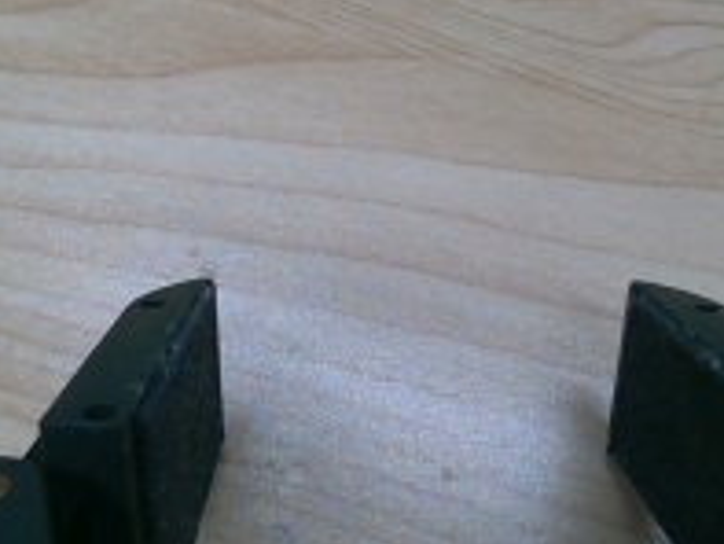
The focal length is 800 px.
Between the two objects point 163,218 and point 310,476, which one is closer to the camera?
point 310,476

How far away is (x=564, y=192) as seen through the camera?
0.423 feet

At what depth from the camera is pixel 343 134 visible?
13.5cm

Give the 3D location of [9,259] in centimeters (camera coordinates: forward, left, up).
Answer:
(12.2, 5.4, 0.2)

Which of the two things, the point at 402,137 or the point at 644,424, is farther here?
the point at 402,137

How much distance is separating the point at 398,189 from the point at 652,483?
0.060 m

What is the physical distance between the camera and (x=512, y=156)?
133mm

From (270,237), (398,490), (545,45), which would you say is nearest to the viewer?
(398,490)

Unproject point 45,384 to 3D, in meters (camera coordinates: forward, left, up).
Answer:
(0.111, 0.044, -0.016)

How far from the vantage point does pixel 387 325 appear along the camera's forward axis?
11.6 centimetres

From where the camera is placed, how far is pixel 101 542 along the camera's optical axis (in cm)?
6.5

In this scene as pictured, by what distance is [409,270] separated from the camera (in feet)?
0.397

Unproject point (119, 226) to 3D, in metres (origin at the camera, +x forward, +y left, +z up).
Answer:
(0.125, 0.038, 0.007)

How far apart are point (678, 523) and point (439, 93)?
0.278 ft

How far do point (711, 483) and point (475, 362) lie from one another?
43 mm

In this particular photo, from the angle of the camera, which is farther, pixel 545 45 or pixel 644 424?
pixel 545 45

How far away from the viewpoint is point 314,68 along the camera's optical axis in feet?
0.470

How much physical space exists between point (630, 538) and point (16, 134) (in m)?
0.114

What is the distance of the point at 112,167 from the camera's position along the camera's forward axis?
0.430 feet

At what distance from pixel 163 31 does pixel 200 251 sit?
0.049 m

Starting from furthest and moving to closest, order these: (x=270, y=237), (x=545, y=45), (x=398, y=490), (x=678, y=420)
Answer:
(x=545, y=45), (x=270, y=237), (x=398, y=490), (x=678, y=420)

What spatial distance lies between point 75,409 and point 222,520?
0.135ft

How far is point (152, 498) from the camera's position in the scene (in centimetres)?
6.6
